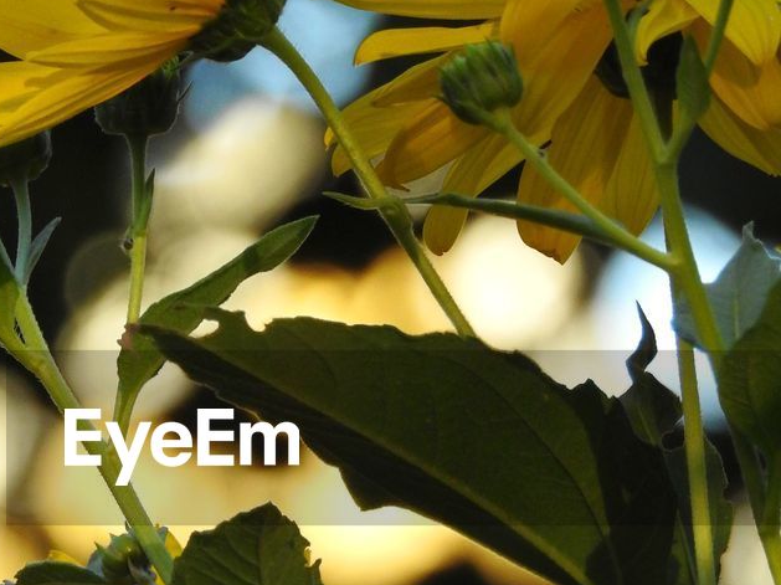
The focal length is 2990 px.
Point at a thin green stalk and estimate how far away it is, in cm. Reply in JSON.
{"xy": [368, 179], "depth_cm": 38.3}
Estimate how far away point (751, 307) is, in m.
0.361
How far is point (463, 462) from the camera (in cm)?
35.9
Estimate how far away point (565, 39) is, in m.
0.415
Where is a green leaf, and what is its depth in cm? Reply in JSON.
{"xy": [462, 441], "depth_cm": 35.8}
